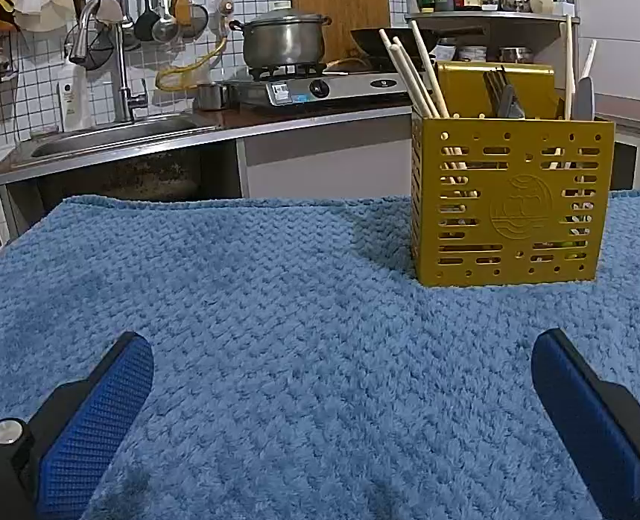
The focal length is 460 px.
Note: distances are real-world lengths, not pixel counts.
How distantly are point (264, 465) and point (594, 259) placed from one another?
0.940 feet

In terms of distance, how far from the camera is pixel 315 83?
1.143 m

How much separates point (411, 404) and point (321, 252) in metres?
0.199

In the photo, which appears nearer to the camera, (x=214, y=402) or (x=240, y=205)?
(x=214, y=402)

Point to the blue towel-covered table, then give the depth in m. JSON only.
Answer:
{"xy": [310, 387], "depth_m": 0.253}

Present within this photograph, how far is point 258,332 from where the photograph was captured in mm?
303

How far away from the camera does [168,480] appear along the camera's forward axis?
194mm

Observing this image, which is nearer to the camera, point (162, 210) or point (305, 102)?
point (162, 210)

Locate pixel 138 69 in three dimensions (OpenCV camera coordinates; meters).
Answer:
(-0.599, -0.601, 1.321)

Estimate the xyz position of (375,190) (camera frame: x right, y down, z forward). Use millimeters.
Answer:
(163, -206, 1349)

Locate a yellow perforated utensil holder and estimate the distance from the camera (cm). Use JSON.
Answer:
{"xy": [512, 203], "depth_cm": 30.8}

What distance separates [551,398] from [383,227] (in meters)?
0.358

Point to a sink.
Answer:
[117, 134]

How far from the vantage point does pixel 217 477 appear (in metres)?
0.197

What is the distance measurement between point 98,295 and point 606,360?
0.373 metres

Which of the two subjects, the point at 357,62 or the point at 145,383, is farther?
the point at 357,62

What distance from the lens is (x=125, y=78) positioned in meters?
1.233

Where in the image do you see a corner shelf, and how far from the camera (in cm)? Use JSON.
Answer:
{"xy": [489, 16], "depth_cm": 151.0}

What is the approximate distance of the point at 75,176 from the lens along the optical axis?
95.0 centimetres

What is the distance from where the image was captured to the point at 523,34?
5.738 feet

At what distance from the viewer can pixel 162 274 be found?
38.1cm

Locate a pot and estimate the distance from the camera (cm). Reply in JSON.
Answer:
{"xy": [284, 41], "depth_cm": 117.4}
